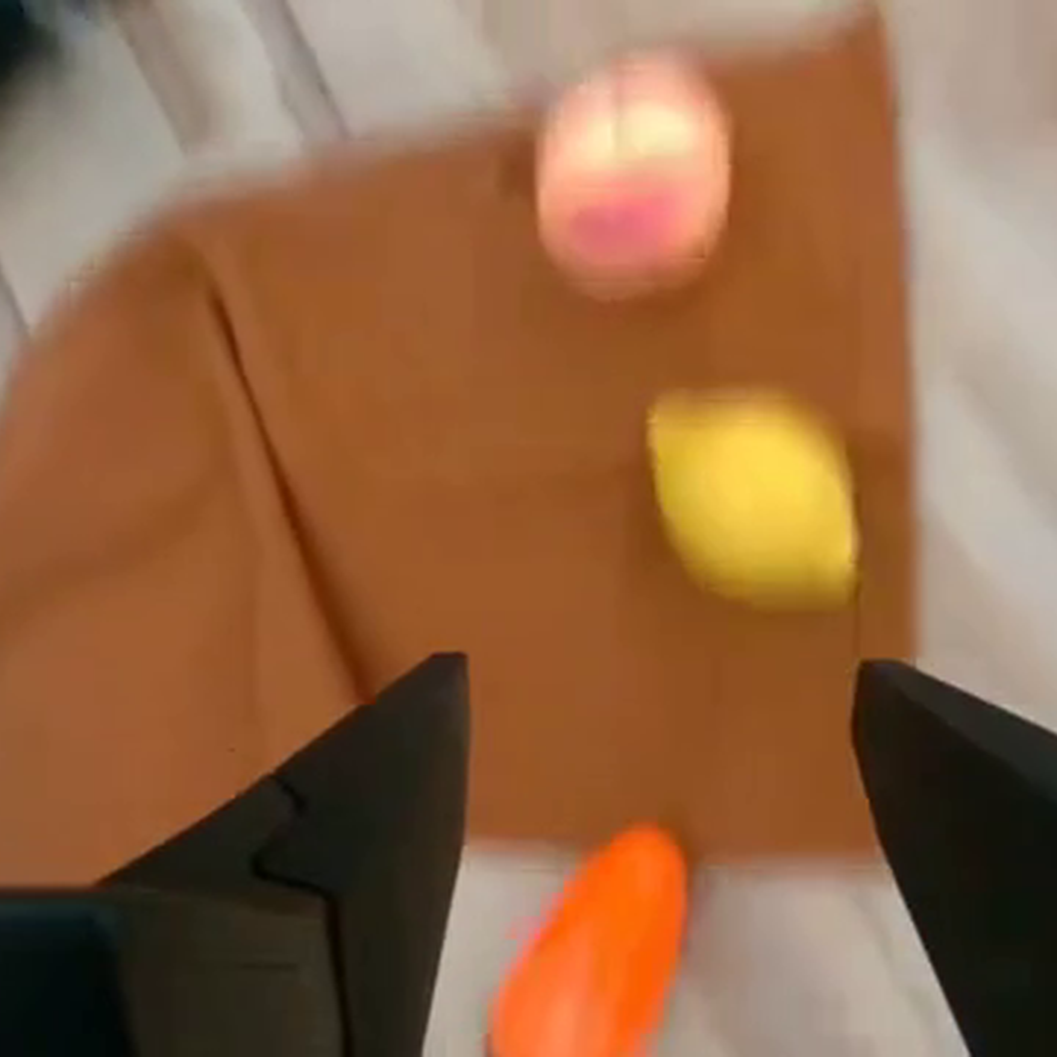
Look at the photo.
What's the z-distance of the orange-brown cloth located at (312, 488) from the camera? It's 30.0 cm away.
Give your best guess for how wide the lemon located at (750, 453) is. roughly 4.6 cm
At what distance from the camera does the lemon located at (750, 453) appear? 22.5 cm or so.
